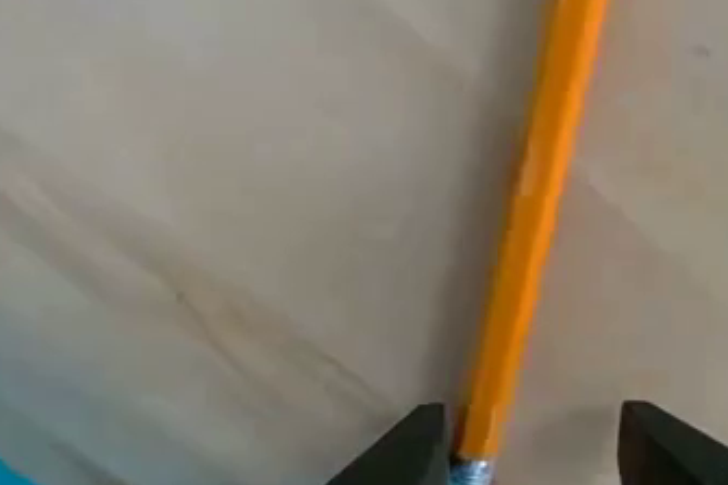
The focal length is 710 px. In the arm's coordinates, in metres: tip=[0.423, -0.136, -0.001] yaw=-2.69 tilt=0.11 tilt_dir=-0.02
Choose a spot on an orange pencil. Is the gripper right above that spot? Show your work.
Orange pencil: at (533, 201)
Spot straight below the gripper: (541, 417)
Offset right in the image ≈ -0.003 m
Offset up in the image ≈ 0.036 m
Image right, in the arm's axes = (cos(yaw), sin(yaw)) = (cos(-2.69), sin(-2.69)) = (-0.900, -0.436)
Image up, in the arm's axes = (-sin(yaw), cos(yaw)) = (0.436, -0.900)
Move = offset right × image right + offset up × image up = -0.003 × (-0.900, -0.436) + 0.036 × (0.436, -0.900) = (0.018, -0.031) m
Target = tip + move = (0.423, -0.136) + (0.018, -0.031) = (0.441, -0.167) m
Distance to move = √(0.018² + (-0.031)²) = 0.036 m
Lined up (within 0.02 m)? 0.036 ≥ 0.02, so no
